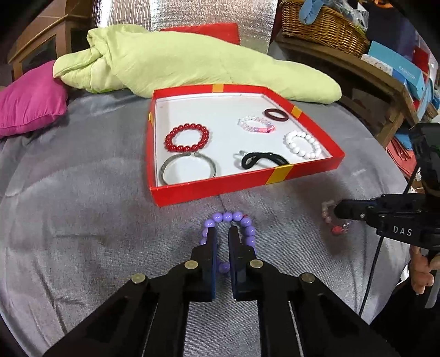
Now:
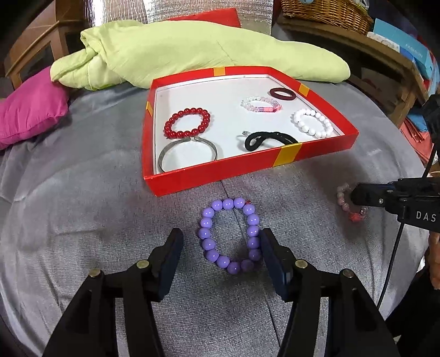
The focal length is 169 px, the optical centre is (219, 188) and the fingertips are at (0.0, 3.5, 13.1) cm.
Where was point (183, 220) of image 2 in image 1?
[185, 230]
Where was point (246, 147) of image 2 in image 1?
[242, 166]
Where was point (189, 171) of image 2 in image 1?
[191, 186]
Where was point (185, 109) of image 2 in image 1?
[185, 124]
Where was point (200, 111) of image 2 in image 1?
[199, 128]
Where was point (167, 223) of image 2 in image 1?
[170, 232]
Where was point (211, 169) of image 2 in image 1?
[211, 184]
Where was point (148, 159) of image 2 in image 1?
[150, 170]
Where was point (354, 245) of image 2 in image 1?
[337, 255]
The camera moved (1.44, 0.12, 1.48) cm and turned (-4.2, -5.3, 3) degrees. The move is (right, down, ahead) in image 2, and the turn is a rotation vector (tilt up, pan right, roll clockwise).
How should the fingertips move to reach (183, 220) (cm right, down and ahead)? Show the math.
Same point in image 1: (185, 230)
Lens distortion: small
With the camera's turn undone = (185, 230) rotated by (4.2, 5.3, -3) degrees = (203, 218)
Disparity in x = 203 - 183 = 20 px
Pixels from centre = 203 - 219 = -16 px
Depth = (focal length * move right - pixels from centre * move ahead) / disparity = (169 * 1.44 - (-16) * 1.48) / 20 = (243.36 - (-23.68)) / 20 = 267.04 / 20 = 13.4 cm
Right of the camera = (x - centre x) * depth / focal length = (183 - 219) * 13.4 / 169 = -2.9 cm
Down from the camera = (y - centre y) * depth / focal length = (220 - 188) * 13.4 / 169 = 2.5 cm
From the fingertips = (right, down, depth) - fingertips = (-2.9, 2.5, 13.4) - (0.0, 3.5, 13.1) = (-2.9, -1.0, 0.3) cm
Between the fingers? maybe
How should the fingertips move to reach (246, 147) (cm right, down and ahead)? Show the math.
Same point in image 1: (242, 166)
Lens distortion: small
With the camera's turn undone = (242, 166) rotated by (4.2, 5.3, -3) degrees = (257, 151)
Disparity in x = 257 - 246 = 11 px
Pixels from centre = 257 - 219 = 38 px
Depth = (focal length * move right - pixels from centre * move ahead) / disparity = (169 * 1.44 - 38 * 1.48) / 11 = (243.36 - 56.24) / 11 = 187.12 / 11 = 17.0 cm
Right of the camera = (x - centre x) * depth / focal length = (246 - 219) * 17.0 / 169 = 2.7 cm
Down from the camera = (y - centre y) * depth / focal length = (147 - 188) * 17.0 / 169 = -4.1 cm
From the fingertips = (right, down, depth) - fingertips = (2.7, -4.1, 17.0) - (0.0, 3.5, 13.1) = (2.7, -7.6, 3.9) cm
Between the fingers? no
